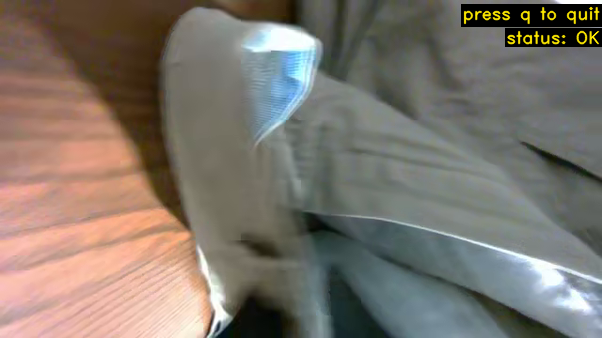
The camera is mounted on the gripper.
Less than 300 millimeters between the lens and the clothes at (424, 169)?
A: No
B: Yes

B: Yes

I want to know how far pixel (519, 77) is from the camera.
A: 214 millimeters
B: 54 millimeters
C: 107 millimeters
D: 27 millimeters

A: 214 millimeters

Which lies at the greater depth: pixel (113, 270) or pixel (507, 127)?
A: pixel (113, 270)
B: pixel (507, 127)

B: pixel (507, 127)

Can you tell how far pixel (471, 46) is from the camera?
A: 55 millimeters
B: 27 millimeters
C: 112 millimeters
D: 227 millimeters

D: 227 millimeters

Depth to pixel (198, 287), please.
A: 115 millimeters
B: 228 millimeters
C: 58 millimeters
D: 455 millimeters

B: 228 millimeters

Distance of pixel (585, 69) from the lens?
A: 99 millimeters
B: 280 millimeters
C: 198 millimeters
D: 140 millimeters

C: 198 millimeters

